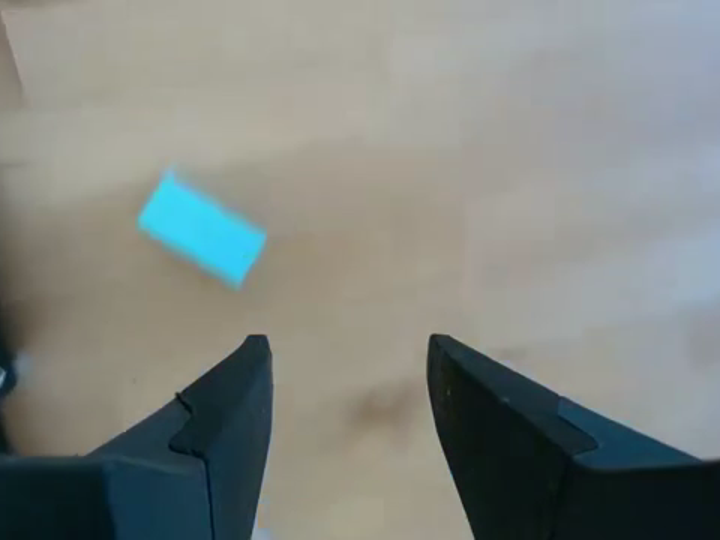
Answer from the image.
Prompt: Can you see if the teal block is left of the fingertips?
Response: yes

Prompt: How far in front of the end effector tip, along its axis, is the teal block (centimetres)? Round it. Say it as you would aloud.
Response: fifteen centimetres

